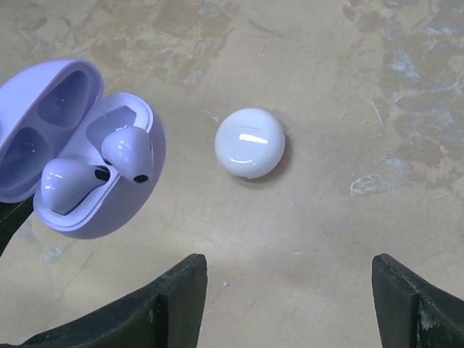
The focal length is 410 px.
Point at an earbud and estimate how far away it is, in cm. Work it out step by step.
Position in the image: (125, 147)
Edge pixels: (121, 129), (133, 180)
Span in the image = √((133 - 121)² + (180 - 129)²) = 52 px
Physical span ≈ 1.5 cm
Depth = focal length × physical span / span in the image = 410 × 1.5 / 52 = 11.8 cm
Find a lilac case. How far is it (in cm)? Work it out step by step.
Position in the image: (50, 112)
Edge pixels: (35, 212), (103, 83)
Span in the image = √((103 - 35)² + (212 - 83)²) = 146 px
Physical span ≈ 4.5 cm
Depth = focal length × physical span / span in the image = 410 × 4.5 / 146 = 12.6 cm
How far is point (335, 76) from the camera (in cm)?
29.0
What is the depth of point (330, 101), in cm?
28.7
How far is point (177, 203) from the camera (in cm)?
29.7
